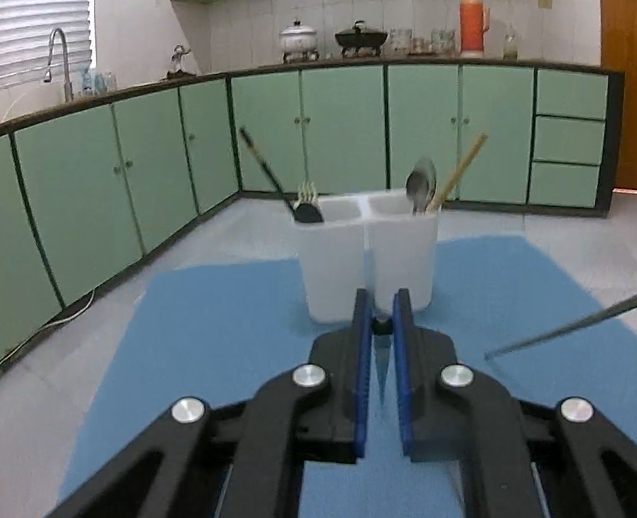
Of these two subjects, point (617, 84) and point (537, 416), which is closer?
point (537, 416)

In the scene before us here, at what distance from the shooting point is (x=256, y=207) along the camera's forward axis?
87.68 inches

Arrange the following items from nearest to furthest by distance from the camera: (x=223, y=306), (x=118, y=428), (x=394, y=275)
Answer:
(x=118, y=428) → (x=394, y=275) → (x=223, y=306)

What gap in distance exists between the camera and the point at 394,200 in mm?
428

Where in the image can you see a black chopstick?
(381,326)

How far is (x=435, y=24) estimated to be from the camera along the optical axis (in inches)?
75.78

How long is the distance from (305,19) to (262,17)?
0.342m

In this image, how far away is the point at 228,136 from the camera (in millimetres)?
2178

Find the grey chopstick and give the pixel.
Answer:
(569, 328)

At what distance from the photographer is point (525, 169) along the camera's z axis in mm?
1656

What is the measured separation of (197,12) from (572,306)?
2.913 m

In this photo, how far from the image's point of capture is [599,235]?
1.466 metres

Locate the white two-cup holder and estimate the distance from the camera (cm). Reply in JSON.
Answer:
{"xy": [367, 261], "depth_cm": 40.1}

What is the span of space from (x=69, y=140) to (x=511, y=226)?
76.63 inches

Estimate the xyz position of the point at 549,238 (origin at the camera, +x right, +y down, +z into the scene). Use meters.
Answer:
(1.031, -0.071, 1.527)

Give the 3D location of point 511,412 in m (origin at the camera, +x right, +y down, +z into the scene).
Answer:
(0.036, 0.031, 0.065)

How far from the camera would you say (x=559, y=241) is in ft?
4.895

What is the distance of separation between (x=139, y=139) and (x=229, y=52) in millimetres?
1405

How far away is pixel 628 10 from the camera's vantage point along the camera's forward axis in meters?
1.377

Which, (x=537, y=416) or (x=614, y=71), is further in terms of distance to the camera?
(x=614, y=71)
